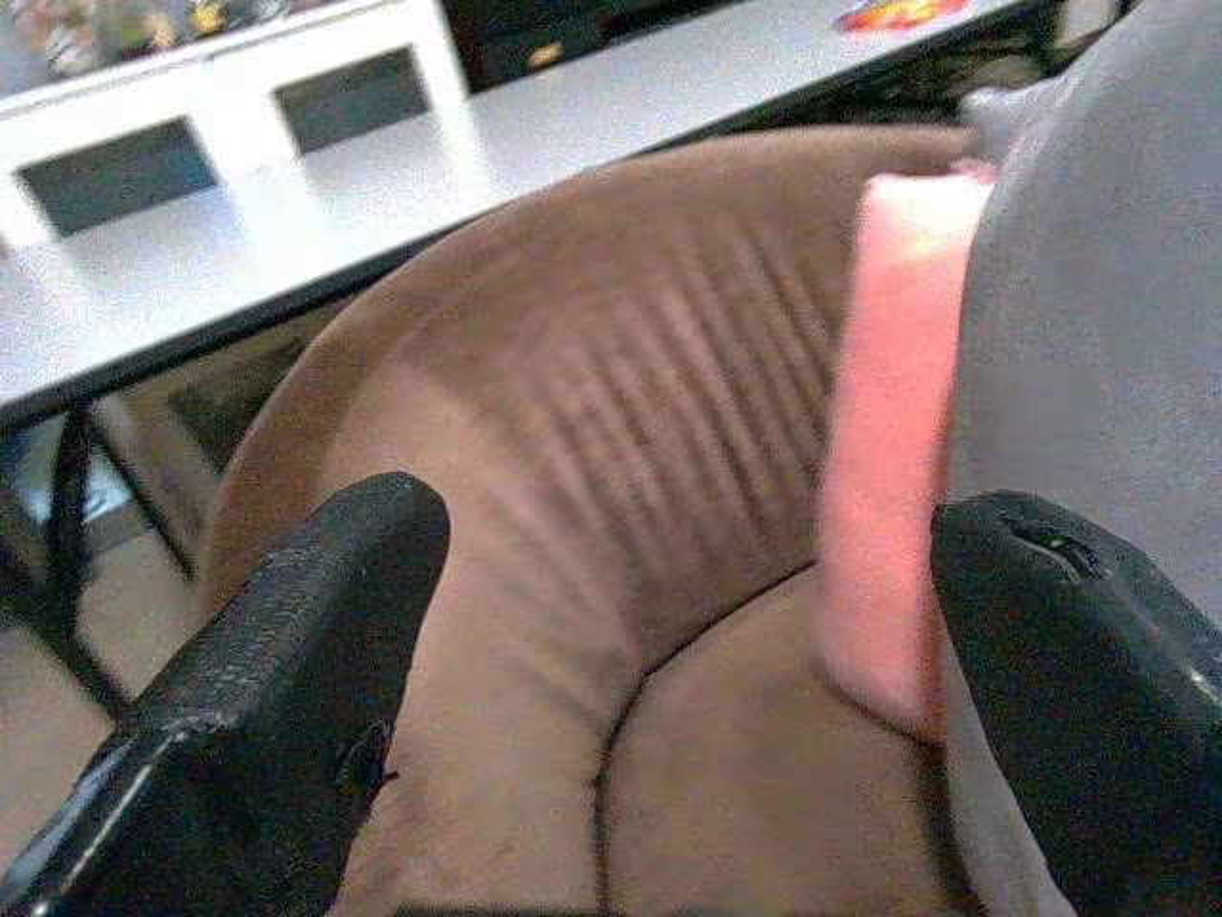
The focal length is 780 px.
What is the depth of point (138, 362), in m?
0.604
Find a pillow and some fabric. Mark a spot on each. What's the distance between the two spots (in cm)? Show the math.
Pillow: pixel (884, 472), depth: about 47.5 cm
Fabric: pixel (600, 363), depth: about 58.9 cm
Difference in the image plane: about 19.3 cm
Depth difference = 58.9 - 47.5 = 11.4 cm
Distance = sqrt(difference in the image plane^2 + depth difference^2) = sqrt(19.3^2 + 11.4^2) = 22.4 cm
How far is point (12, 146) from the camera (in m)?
1.003
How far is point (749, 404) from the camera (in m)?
0.638
